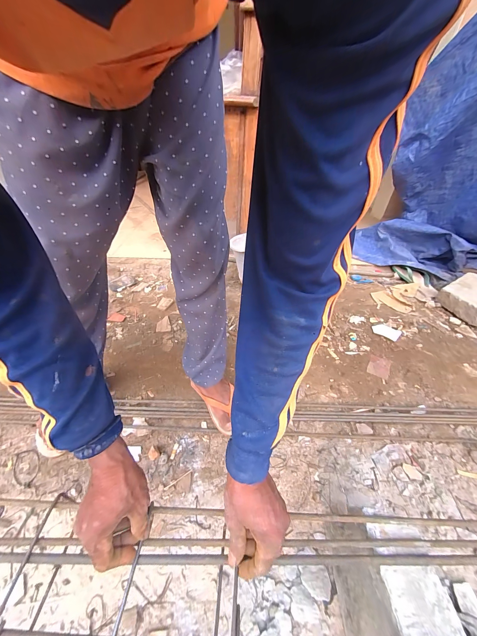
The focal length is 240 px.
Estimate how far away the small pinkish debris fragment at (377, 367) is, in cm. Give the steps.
Edge pixels: (367, 364), (390, 371)
Real size: about 8.3 cm
Size in pixels = sqrt((390 - 367)^2 + (371 - 364)^2) = 24 px
Depth = focal length * real size / size in pixels = 240 * 8.3 / 24 = 83.0 cm
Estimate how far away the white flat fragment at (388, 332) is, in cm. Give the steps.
Edge pixels: (371, 326), (400, 337)
Real size: about 12.3 cm
Size in pixels = sqrt((400 - 371)^2 + (337 - 326)^2) = 31 px
Depth = focal length * real size / size in pixels = 240 * 12.3 / 31 = 95.2 cm
